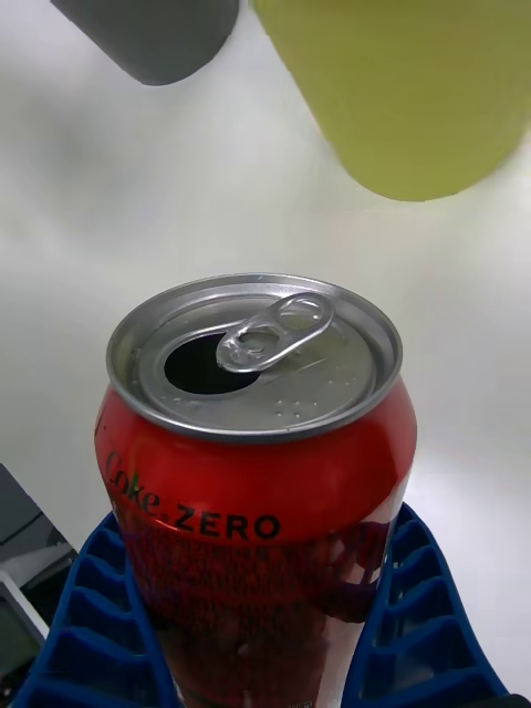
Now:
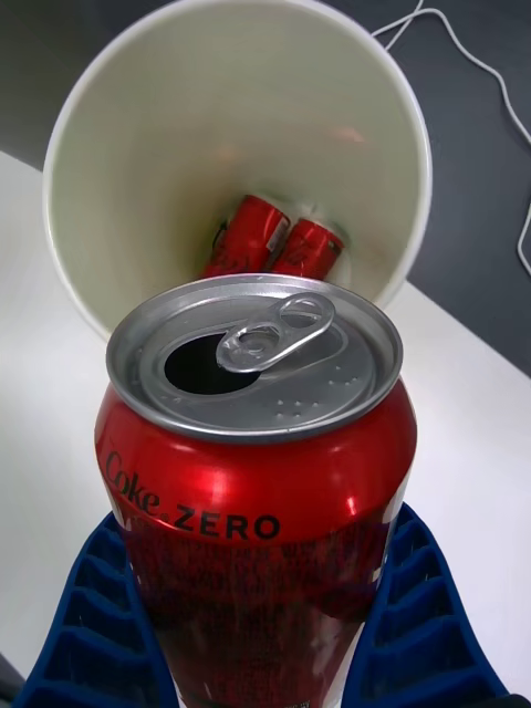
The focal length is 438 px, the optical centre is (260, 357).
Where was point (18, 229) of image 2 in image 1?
[130, 152]
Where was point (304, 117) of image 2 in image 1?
out of view
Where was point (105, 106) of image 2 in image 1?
out of view
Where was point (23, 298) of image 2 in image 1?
[139, 217]
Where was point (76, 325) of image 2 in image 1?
[195, 231]
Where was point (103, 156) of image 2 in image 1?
out of view
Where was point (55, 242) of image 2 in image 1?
out of view
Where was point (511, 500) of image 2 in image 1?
out of view
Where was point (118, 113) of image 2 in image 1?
out of view
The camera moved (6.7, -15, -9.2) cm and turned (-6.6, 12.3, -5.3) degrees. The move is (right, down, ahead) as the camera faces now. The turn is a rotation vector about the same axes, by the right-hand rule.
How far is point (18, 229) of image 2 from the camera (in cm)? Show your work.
Match in image 1: (130, 152)
Lens distortion: small
With the camera's turn undone = (130, 152) rotated by (6.6, -12.3, 5.3) degrees = (32, 45)
Shift in y = 45 - 229 = -184 px
Pixels from centre = 45 - 357 = -312 px
Depth = (focal length * move down - pixels from centre * move ahead) / shift = (438 * (-15) - (-312) * (-9.2)) / (-184) = (-6570 - 2870.4) / (-184) = -9440.4 / (-184) = 51.3 cm
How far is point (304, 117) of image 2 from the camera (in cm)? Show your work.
Match in image 1: out of view, so can't triangulate
Estimated depth ≈ 29.1 cm
